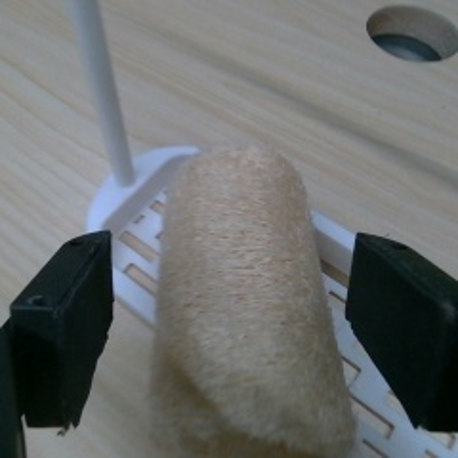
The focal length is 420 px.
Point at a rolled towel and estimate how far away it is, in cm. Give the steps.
Location: (245, 306)
Edge pixels: (159, 301), (325, 301)
Apparent span = 325 - 159 = 166 px
True span ≈ 4.2 cm
Depth = focal length × true span / apparent span = 420 × 4.2 / 166 = 10.6 cm
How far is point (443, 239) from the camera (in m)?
0.163
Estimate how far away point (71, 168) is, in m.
0.182
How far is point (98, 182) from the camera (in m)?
0.178
